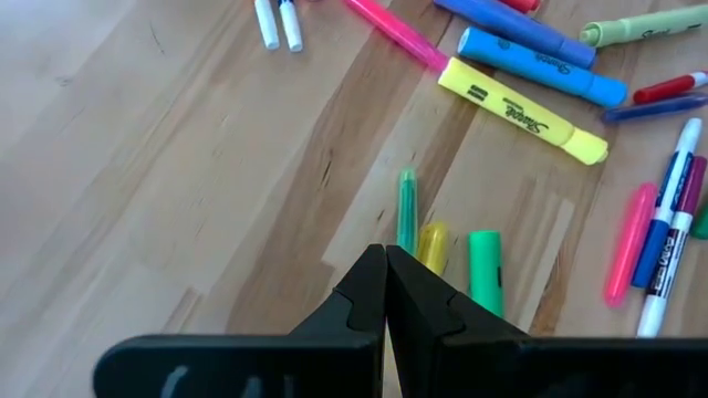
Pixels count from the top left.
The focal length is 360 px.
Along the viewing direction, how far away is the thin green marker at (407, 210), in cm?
Roughly 21.5 centimetres.

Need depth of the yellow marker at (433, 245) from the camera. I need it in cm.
21.3 centimetres.

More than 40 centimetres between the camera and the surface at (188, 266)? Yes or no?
No.

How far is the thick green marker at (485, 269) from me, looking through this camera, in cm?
20.9 centimetres from the camera.

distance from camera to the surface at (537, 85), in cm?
Roughly 25.2 centimetres.

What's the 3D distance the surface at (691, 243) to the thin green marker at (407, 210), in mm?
roughly 205 millimetres

